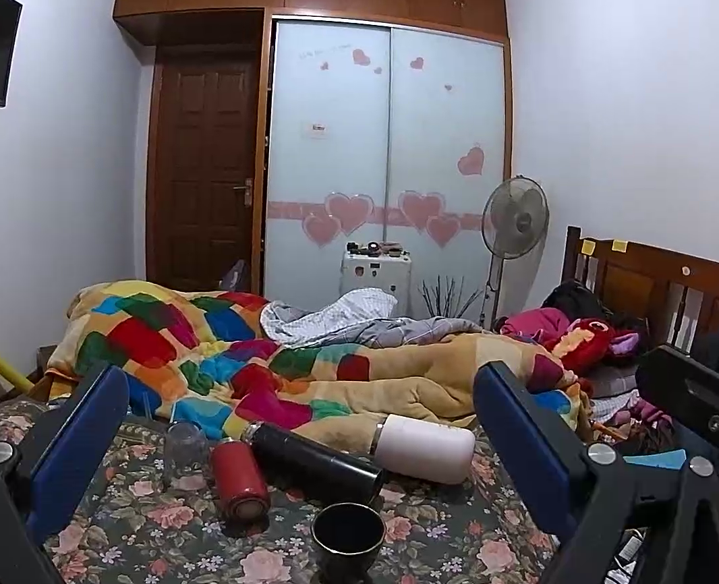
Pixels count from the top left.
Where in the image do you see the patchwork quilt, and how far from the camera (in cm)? [233, 353], 109.9 centimeters
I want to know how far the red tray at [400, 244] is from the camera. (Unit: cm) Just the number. not found
